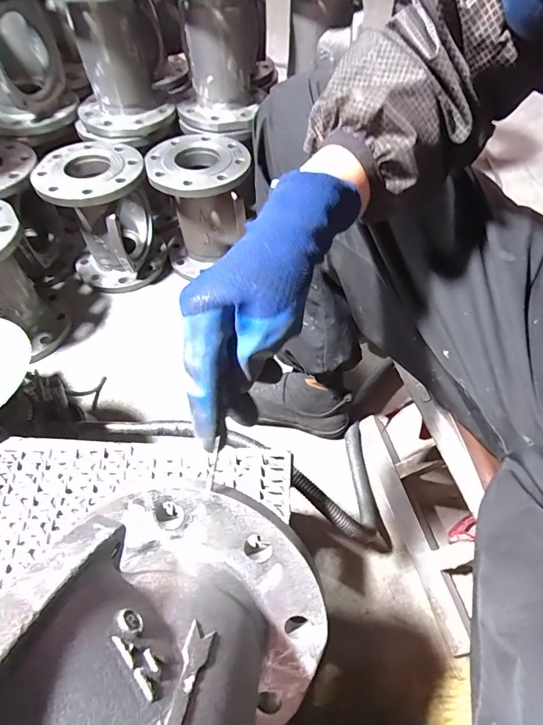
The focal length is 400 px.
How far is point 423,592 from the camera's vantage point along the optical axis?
0.518 metres

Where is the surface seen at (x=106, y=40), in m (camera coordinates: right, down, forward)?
(-0.288, -0.562, 0.705)

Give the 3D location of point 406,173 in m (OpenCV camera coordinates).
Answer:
(0.089, -0.124, 0.265)

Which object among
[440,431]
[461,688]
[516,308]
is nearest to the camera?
[516,308]

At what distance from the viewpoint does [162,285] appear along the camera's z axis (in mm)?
873

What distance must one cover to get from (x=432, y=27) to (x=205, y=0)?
0.583 meters

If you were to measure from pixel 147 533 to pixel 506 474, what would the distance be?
0.272 metres

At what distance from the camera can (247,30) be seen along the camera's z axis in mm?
780

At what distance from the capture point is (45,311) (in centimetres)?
76.7

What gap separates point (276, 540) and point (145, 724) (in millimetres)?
118

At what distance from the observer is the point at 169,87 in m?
0.951

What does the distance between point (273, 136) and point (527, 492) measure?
0.385 m

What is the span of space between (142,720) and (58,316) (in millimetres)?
767

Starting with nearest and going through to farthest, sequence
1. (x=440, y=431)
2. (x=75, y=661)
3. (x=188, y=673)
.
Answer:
(x=75, y=661)
(x=188, y=673)
(x=440, y=431)

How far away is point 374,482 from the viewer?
618 mm

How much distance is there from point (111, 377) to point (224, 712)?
0.631m

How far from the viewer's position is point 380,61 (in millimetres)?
263

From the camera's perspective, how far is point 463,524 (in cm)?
57.8

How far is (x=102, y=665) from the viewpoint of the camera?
0.526ft

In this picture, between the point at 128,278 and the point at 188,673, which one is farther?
the point at 128,278

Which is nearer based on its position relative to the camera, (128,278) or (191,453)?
(191,453)

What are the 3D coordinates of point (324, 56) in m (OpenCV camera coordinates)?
(0.100, -0.575, 0.761)
